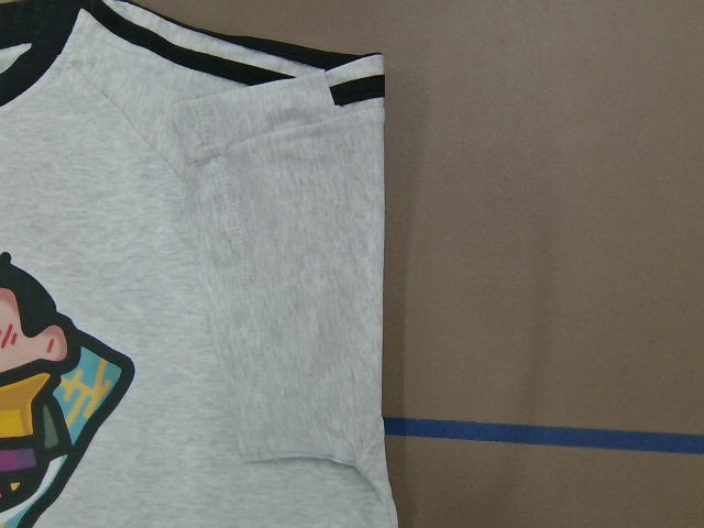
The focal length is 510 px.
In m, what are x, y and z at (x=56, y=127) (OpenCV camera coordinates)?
(-0.186, -0.085, 0.319)

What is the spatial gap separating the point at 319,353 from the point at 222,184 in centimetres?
11.4

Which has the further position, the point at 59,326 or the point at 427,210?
the point at 59,326

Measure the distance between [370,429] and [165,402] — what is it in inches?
4.74

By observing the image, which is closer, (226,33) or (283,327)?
(283,327)

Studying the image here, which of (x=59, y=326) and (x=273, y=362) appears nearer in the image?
(x=273, y=362)

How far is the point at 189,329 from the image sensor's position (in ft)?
0.971

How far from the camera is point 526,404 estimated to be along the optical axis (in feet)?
0.893

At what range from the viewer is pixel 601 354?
269 mm

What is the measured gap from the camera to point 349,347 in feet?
0.903

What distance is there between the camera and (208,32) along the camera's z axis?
1.006 feet

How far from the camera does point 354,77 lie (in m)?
0.273

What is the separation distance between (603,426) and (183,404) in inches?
9.09

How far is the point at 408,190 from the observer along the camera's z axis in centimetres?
28.9

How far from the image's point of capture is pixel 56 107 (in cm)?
31.9

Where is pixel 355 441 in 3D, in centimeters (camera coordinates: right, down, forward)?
(0.1, 9.5, 26.9)

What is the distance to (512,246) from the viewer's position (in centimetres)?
27.9

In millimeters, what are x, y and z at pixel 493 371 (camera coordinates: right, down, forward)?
(76, 59, 275)

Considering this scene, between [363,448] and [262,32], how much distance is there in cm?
24.8

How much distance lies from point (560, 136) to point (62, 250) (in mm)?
300

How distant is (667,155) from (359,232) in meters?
0.170
